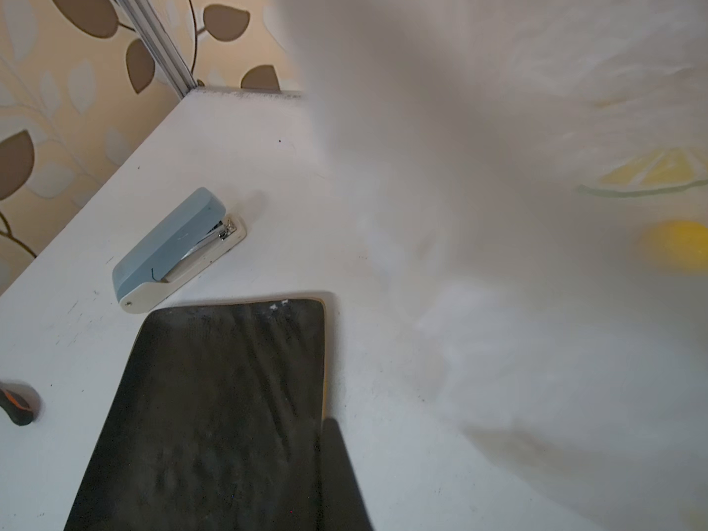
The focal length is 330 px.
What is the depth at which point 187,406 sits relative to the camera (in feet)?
0.92

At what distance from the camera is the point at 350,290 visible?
1.059 feet

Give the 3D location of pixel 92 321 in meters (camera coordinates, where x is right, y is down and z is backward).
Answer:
(-0.312, 0.062, -0.369)

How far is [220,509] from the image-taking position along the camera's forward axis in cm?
23.9

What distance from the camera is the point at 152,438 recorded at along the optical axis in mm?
273

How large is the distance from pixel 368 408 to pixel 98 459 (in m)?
0.23

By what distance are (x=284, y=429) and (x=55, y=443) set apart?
244 millimetres

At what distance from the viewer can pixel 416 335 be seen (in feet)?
0.95

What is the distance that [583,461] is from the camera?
234 millimetres

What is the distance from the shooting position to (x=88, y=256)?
427 mm

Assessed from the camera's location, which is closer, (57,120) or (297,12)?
(297,12)

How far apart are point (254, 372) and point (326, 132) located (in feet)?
1.01

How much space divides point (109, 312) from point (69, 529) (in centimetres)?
20.1

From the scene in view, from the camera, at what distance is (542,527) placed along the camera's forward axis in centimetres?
22.1

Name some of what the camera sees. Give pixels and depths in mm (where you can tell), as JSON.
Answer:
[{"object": "film", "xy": [553, 320]}, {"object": "blue stapler", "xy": [176, 249], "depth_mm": 337}]

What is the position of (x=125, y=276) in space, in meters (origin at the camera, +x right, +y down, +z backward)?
(-0.238, 0.011, -0.324)

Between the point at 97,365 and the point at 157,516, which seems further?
the point at 97,365
